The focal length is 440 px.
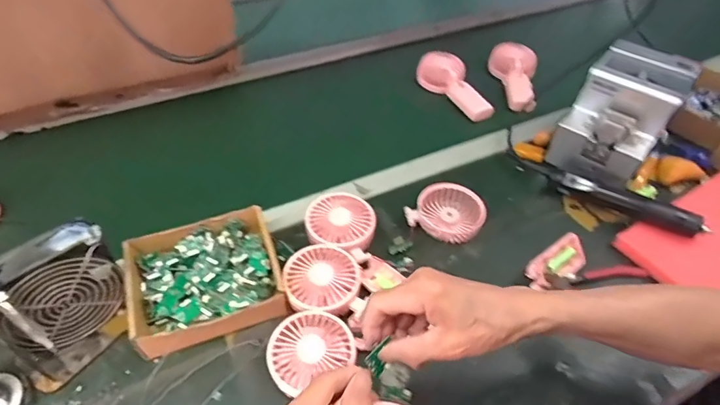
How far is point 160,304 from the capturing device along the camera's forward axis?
48.9 cm

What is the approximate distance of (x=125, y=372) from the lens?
46.1 centimetres

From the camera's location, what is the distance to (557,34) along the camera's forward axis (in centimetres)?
113.5

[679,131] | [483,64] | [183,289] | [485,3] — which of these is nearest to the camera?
[183,289]

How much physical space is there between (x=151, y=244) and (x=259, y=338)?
0.579 feet

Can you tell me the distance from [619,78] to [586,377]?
1.335 ft

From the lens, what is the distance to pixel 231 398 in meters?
0.449

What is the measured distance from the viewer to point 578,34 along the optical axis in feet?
3.686

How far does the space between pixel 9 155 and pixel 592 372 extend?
2.929 ft

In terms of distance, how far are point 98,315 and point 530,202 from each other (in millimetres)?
579

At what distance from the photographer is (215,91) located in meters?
0.843

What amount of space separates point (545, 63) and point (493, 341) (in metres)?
1.111

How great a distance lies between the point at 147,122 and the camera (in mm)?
808

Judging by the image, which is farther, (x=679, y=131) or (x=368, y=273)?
(x=679, y=131)

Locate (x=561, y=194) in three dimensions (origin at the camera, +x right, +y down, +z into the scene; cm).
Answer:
(29.9, -1.1, 64.6)

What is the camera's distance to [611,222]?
619 millimetres

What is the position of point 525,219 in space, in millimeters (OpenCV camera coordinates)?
(236, 25, 621)

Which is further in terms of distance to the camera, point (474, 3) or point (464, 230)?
point (474, 3)

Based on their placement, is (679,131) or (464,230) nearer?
(464,230)

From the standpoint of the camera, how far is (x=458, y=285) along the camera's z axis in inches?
13.61

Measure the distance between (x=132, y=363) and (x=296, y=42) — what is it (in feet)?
3.586

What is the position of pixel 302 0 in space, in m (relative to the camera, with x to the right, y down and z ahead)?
(-0.162, -0.571, 1.234)

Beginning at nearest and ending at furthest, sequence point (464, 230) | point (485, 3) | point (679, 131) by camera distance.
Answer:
point (464, 230), point (679, 131), point (485, 3)
